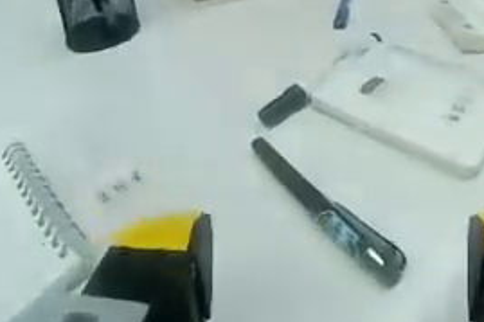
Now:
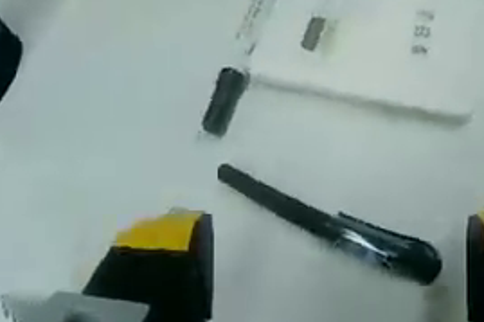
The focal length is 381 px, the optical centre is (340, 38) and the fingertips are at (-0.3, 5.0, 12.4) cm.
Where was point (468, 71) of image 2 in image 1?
out of view
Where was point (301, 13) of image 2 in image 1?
[368, 72]
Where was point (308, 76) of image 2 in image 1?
[356, 110]
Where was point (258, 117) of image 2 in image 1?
[304, 126]
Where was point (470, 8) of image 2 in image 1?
out of view
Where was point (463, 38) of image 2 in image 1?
out of view
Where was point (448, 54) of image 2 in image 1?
[475, 127]
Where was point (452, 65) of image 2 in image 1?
[475, 134]
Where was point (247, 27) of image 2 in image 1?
[322, 71]
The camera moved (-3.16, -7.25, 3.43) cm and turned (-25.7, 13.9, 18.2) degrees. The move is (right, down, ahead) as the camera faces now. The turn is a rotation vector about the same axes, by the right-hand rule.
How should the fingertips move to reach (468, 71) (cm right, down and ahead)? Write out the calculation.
Match in image 1: out of view, so can't triangulate
Depth by eye ≈ 18.1 cm
Right of the camera ≈ 6.3 cm
Down from the camera ≈ 1.6 cm
Offset = (right, down, depth) − fingertips = (6.3, 1.6, 18.1) − (-0.3, 5.0, 12.4) = (6.6, -3.4, 5.7) cm
If I closed now, would that point be between the fingertips? no
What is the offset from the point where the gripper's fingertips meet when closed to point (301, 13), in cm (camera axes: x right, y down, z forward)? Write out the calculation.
Match in image 1: (368, 72)
Lens distortion: small
Without the rotation = (368, 72) rotated by (25.7, -13.9, -18.2) degrees = (255, -99)
Disparity in y = -99 − 13 = -112 px
Pixels from centre = -99 − 38 = -137 px
Depth = (focal length × move down − pixels from centre × move ahead) ÷ disparity = (381 × (-7.25) − (-137) × 3.43) ÷ (-112) = (-2762.25 − (-469.91)) ÷ (-112) = -2292.34 ÷ (-112) = 20.5 cm
Right of the camera = (x − centre x) × depth ÷ focal length = (301 − 340) × 20.5 ÷ 381 = -2.1 cm
Down from the camera = (y − centre y) × depth ÷ focal length = (13 − 38) × 20.5 ÷ 381 = -1.3 cm
Offset = (right, down, depth) − fingertips = (-2.1, -1.3, 20.5) − (-0.3, 5.0, 12.4) = (-1.8, -6.3, 8.1) cm
If I closed now, would that point be between the fingertips? no
